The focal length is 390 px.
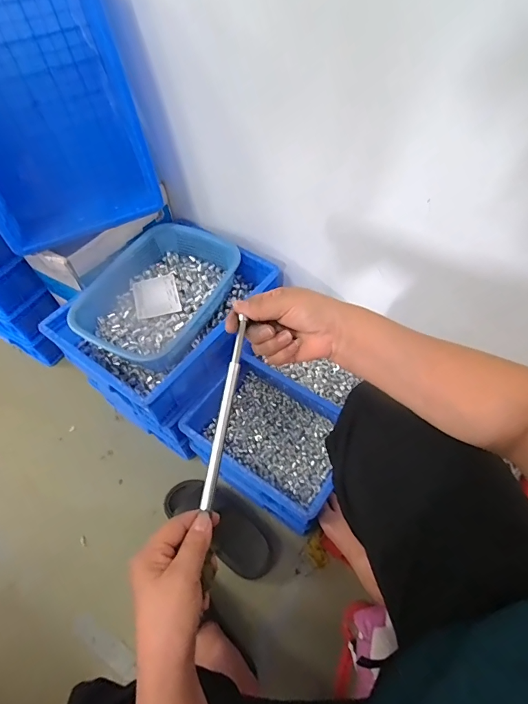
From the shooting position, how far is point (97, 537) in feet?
2.78

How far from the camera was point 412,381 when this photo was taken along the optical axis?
387 millimetres

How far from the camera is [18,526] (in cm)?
86.1

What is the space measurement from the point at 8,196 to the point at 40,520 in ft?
2.24

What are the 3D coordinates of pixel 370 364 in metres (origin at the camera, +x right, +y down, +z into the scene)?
(0.109, 0.013, 0.404)

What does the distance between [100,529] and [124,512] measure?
0.183 ft

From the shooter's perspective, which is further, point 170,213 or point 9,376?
point 9,376

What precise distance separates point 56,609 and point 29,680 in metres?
0.11

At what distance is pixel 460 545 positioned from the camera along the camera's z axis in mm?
413

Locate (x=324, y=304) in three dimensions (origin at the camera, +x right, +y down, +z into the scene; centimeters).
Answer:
(6.2, -4.9, 40.4)

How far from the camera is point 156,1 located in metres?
0.61

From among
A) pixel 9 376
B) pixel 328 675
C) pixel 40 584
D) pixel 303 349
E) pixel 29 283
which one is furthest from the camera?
pixel 9 376

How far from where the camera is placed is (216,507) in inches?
31.31

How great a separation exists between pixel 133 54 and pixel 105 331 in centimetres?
50.6

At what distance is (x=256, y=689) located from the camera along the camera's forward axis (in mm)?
623

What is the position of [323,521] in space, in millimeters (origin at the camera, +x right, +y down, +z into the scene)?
(105, 300, 697)

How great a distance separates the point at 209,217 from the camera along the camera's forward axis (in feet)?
2.97

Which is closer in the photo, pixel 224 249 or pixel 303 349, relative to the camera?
pixel 303 349

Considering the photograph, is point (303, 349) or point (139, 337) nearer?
point (303, 349)

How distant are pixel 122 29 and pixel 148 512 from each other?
3.032 ft

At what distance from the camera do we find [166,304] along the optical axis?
31.64 inches

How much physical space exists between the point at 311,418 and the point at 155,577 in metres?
0.55

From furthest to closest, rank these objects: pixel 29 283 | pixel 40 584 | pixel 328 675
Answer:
pixel 29 283
pixel 40 584
pixel 328 675
